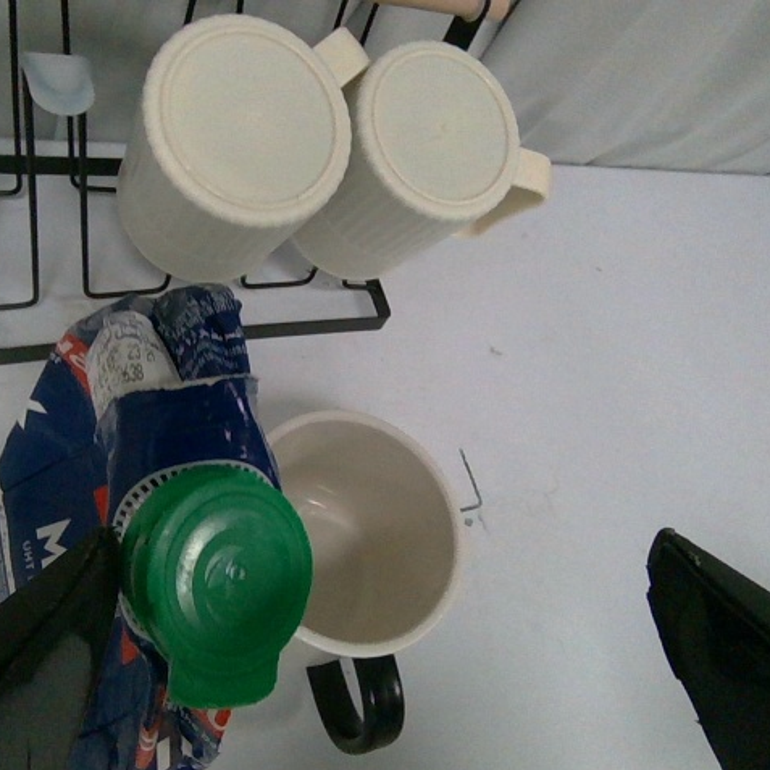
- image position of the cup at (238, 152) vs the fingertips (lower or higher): higher
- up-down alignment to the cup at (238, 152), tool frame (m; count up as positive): +0.03
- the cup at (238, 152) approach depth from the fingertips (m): 0.15
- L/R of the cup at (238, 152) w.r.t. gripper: left
